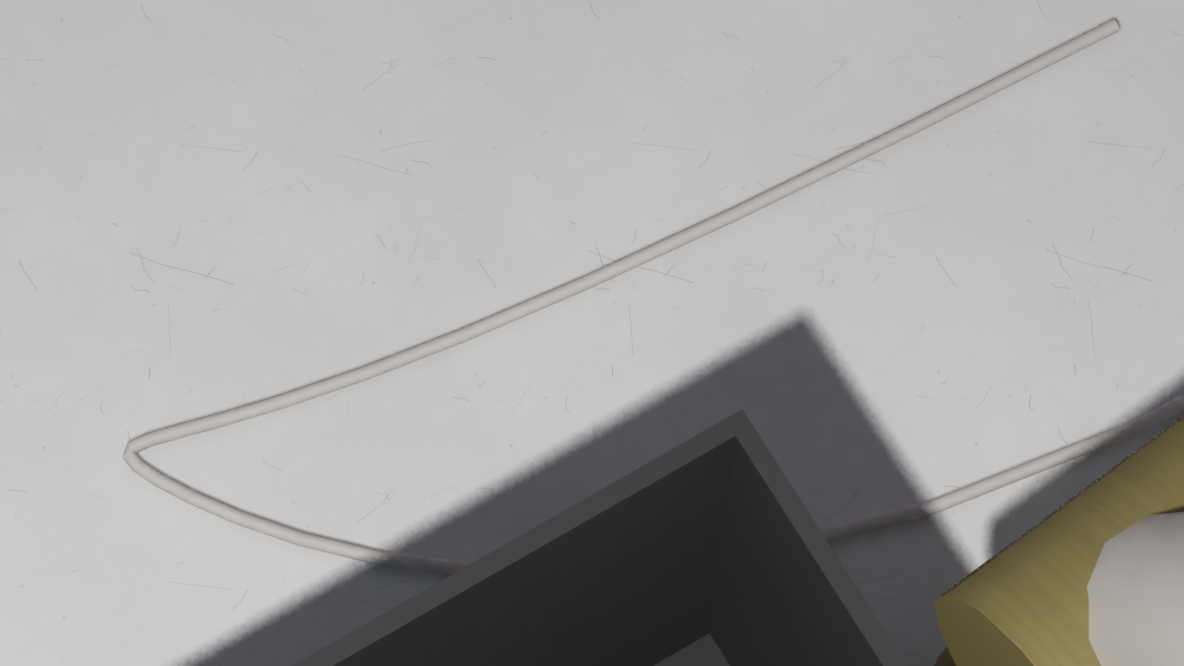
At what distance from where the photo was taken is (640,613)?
1.302 meters

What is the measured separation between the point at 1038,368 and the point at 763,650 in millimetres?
173

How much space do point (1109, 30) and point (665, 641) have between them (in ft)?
0.928

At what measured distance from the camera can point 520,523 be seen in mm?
1397

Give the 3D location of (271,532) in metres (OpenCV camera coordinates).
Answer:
(-0.110, 0.068, 1.391)

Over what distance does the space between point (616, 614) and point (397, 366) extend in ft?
0.544

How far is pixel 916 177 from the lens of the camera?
4.726 ft

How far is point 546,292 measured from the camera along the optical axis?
4.659ft

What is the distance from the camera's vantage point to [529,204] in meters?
1.436

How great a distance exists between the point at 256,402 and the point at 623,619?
0.180 metres

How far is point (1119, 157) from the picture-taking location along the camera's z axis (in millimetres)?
1444

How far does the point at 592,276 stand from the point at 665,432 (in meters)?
0.061

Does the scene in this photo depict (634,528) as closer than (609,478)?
Yes

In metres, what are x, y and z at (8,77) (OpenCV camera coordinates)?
(-0.208, -0.091, 1.451)

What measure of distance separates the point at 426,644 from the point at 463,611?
0.059 feet

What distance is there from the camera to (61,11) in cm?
145.9

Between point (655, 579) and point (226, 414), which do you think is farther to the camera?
point (226, 414)

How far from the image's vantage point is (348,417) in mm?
1409

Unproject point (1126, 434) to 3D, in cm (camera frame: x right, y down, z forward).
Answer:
(18.4, 3.5, 140.5)

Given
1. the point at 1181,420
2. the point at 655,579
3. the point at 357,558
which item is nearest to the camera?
the point at 1181,420

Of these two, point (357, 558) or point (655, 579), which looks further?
point (357, 558)

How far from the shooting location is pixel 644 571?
1258 millimetres

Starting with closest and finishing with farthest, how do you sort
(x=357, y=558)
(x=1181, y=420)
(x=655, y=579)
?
(x=1181, y=420) → (x=655, y=579) → (x=357, y=558)
